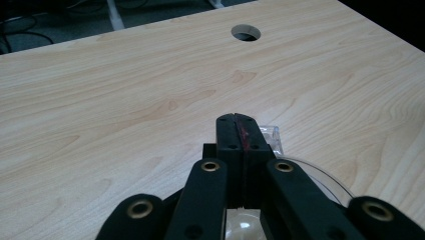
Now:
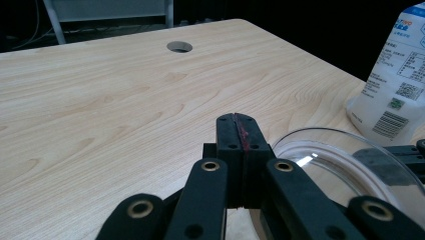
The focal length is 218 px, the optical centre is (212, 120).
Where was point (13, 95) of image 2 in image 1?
[81, 96]
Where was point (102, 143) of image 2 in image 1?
[171, 164]
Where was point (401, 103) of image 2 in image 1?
out of view
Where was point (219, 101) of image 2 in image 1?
[295, 114]
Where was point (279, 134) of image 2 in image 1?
[369, 167]
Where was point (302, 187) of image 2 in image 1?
on the gripper
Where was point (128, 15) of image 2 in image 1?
out of view
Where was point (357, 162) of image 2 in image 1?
out of view
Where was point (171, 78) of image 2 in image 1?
[239, 78]
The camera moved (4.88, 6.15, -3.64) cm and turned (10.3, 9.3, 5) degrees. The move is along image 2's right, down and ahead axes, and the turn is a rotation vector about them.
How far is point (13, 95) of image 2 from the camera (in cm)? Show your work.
In image 1: (81, 96)
Lens distortion: small
Without the rotation = (81, 96) rotated by (-10.3, -9.3, -5) degrees = (27, 149)
Disparity in y = 149 − 95 = 54 px
Pixels from centre = 149 − 120 = 29 px
Depth = (focal length × move down − pixels from centre × move ahead) / disparity = (218 × 6.15 − 29 × (-3.64)) / 54 = (1340.7 − (-105.56)) / 54 = 1446.26 / 54 = 26.8 cm
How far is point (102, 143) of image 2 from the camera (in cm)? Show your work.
In image 1: (171, 164)
Lens distortion: small
Without the rotation = (171, 164) rotated by (-10.3, -9.3, -5) degrees = (136, 215)
Disparity in y = 215 − 143 = 72 px
Pixels from centre = 215 − 120 = 95 px
Depth = (focal length × move down − pixels from centre × move ahead) / disparity = (218 × 6.15 − 95 × (-3.64)) / 72 = (1340.7 − (-345.8)) / 72 = 1686.5 / 72 = 23.4 cm
